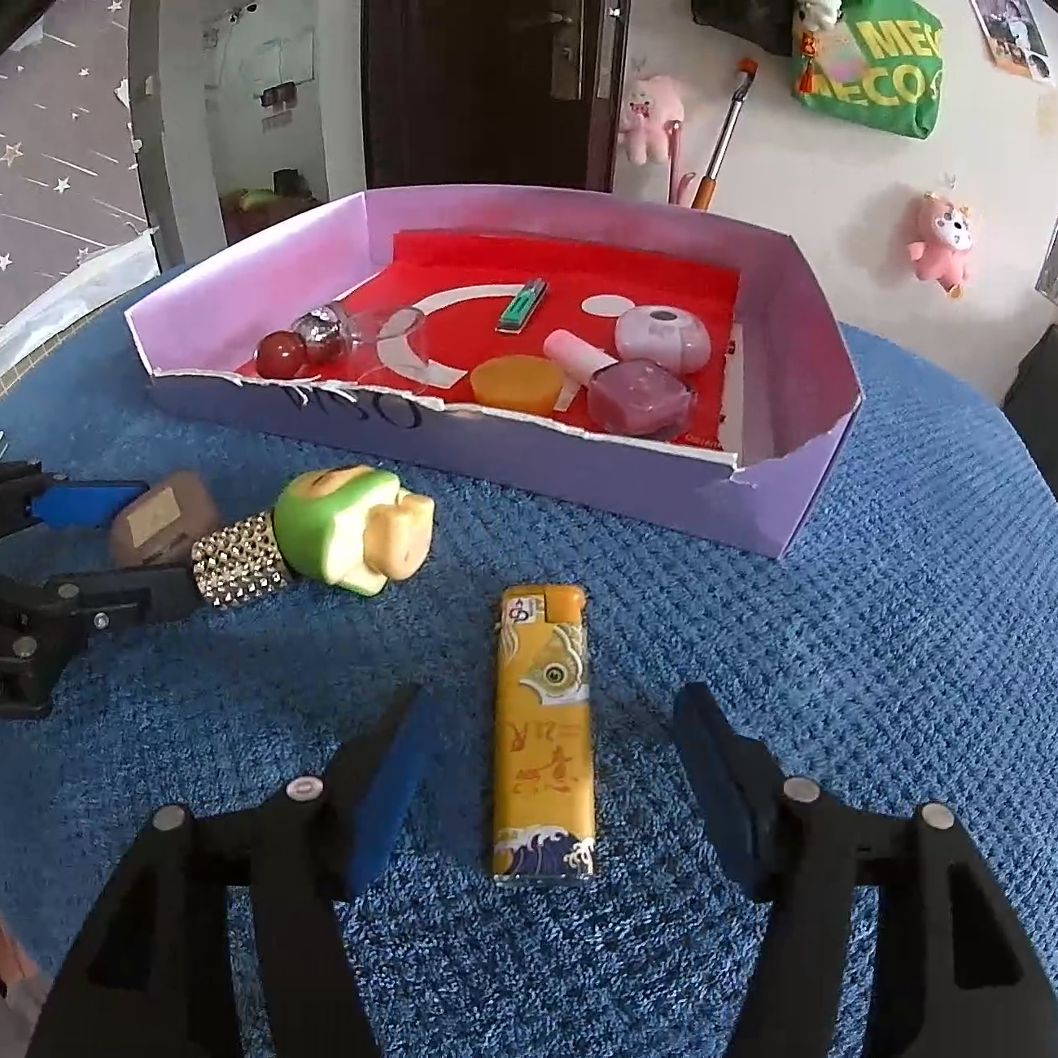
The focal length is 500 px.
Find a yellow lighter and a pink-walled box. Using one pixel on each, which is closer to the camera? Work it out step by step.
Yellow lighter: pixel (542, 681), depth ≈ 12.2 cm
Pink-walled box: pixel (443, 435), depth ≈ 15.9 cm
Depths: 12.2 < 15.9
Answer: yellow lighter
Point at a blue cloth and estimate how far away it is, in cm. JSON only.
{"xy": [926, 648], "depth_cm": 14.0}
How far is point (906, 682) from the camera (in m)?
0.132
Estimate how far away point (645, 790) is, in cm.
11.4
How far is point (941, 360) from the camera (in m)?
0.934
